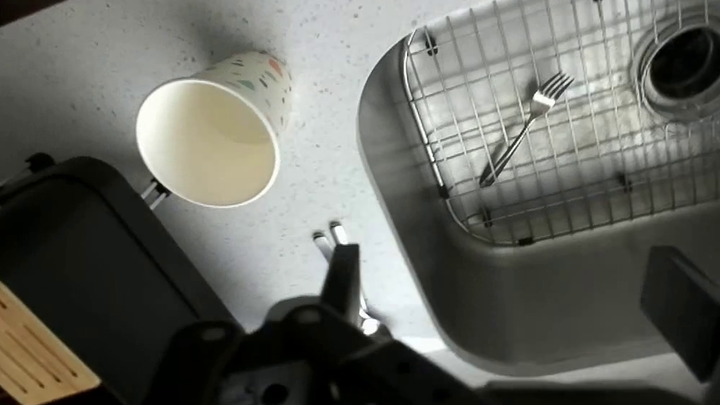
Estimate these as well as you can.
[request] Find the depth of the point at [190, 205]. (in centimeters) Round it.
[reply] 50
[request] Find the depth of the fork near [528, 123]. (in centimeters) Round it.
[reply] 64
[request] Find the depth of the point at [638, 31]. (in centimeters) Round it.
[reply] 58
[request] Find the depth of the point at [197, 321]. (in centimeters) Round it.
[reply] 45
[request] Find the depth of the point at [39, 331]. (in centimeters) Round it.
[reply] 32
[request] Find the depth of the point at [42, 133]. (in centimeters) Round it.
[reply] 48
